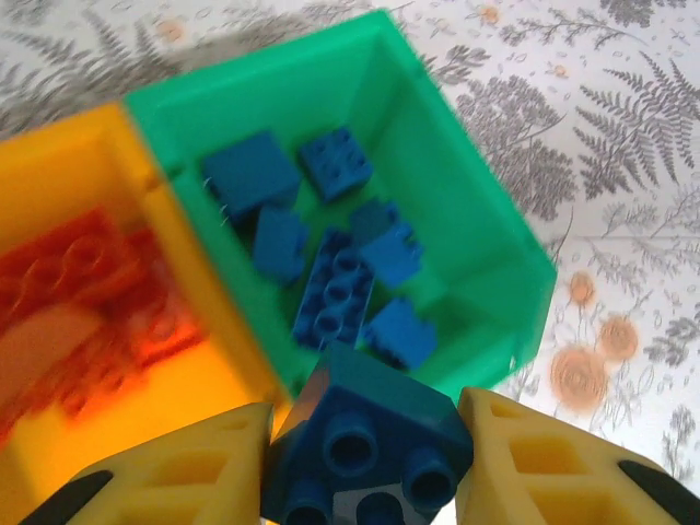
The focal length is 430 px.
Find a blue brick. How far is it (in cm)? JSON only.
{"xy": [339, 166], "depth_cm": 22.7}
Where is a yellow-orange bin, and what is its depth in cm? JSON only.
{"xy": [83, 163], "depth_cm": 15.8}
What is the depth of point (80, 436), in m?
0.191
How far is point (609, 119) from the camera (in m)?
0.309
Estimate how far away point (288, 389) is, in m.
0.144
